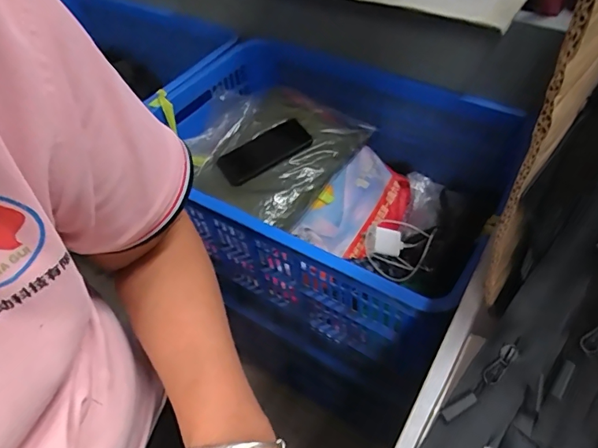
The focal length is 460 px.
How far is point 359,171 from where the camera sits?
2.843ft

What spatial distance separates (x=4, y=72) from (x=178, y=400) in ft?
0.723

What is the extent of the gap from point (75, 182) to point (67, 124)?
0.106 feet

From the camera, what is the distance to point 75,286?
26.0cm

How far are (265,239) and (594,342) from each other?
0.408 m

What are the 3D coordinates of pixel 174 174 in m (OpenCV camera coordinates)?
(-0.089, -0.036, 0.333)

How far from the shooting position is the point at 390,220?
81.0 centimetres

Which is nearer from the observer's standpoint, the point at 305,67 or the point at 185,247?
the point at 185,247

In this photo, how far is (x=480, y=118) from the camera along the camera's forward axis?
0.759m

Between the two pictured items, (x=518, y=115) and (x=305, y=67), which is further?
(x=305, y=67)

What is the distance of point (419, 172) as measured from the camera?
0.894 m

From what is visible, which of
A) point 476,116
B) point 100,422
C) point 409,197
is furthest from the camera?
point 409,197

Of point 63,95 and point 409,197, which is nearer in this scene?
point 63,95

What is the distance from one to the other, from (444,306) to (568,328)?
9.28 inches

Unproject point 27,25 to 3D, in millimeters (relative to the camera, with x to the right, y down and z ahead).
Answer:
(-119, -87, 206)

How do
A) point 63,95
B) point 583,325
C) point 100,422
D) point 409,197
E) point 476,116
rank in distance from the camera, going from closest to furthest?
point 63,95
point 583,325
point 100,422
point 476,116
point 409,197

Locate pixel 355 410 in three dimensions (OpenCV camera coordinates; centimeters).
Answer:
(10.6, 35.2, 86.5)

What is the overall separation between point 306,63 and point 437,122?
0.280 m

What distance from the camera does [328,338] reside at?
770mm

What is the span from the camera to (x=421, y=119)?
0.836 meters

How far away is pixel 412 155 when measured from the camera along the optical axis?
88.8 centimetres

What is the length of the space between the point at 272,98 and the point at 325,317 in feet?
1.529

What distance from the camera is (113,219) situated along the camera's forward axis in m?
0.308
